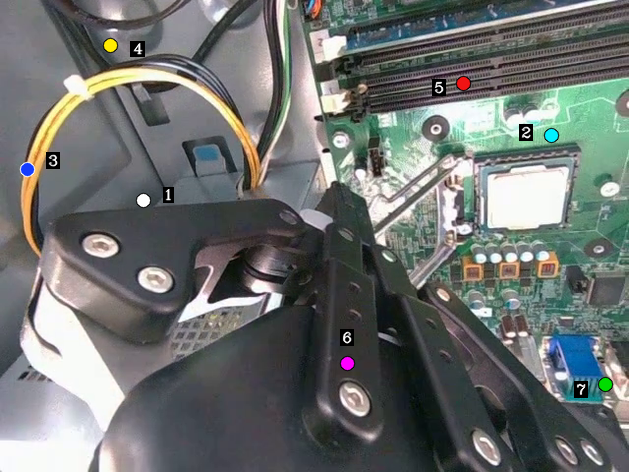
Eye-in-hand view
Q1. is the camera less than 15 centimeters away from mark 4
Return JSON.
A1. {"estimate": false}

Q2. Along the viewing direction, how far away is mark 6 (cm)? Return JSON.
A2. {"estimate_cm": 7.1}

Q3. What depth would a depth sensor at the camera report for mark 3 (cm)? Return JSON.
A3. {"estimate_cm": 13.4}

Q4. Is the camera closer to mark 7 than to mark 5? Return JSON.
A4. {"estimate": false}

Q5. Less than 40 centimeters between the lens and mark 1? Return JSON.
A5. {"estimate": true}

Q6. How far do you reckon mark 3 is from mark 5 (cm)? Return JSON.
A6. {"estimate_cm": 16.6}

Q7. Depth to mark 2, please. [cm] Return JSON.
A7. {"estimate_cm": 16.6}

